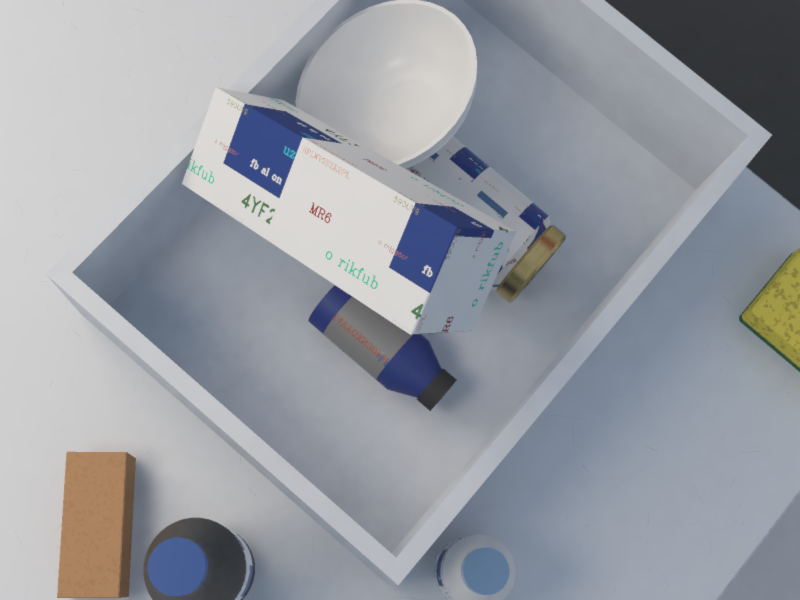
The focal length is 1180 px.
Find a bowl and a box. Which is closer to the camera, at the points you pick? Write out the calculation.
Bowl: pixel (393, 79), depth ≈ 86.2 cm
Box: pixel (348, 213), depth ≈ 71.1 cm
Comparison: 71.1 < 86.2
Answer: box
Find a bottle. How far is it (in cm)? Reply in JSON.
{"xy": [199, 563], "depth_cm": 61.8}
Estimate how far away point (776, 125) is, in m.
1.347
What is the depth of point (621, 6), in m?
1.380
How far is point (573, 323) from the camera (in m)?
0.899
